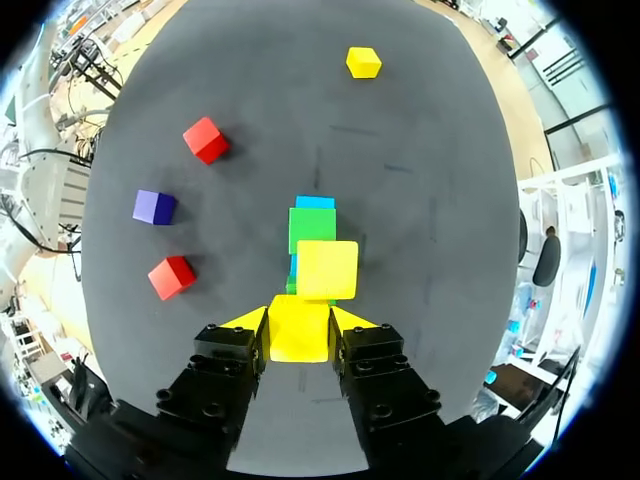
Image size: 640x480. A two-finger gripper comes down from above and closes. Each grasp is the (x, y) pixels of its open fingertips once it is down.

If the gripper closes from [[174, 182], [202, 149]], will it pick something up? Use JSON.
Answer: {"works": false, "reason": "finger_hits_object"}

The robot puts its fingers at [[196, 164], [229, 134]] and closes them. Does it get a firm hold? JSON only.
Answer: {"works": true}

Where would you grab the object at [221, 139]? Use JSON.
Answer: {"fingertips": [[189, 160], [229, 128]]}

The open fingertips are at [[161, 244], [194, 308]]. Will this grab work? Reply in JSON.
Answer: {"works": true}

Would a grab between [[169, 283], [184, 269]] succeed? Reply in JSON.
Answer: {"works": false, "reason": "too_narrow"}

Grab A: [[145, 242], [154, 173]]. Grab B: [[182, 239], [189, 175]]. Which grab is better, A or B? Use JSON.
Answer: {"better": "A", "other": "misses"}

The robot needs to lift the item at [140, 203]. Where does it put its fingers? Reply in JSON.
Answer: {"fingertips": [[155, 232], [166, 185]]}

